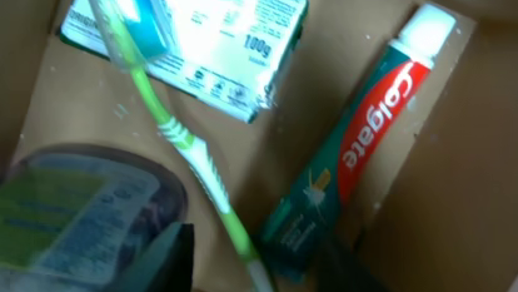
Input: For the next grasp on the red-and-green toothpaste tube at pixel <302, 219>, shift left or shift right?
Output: Right.
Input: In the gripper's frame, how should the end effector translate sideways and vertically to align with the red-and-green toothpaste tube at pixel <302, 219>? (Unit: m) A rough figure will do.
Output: Right by 0.02 m; down by 0.06 m.
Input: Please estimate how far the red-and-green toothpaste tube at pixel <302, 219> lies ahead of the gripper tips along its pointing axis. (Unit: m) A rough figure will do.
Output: 0.07 m.
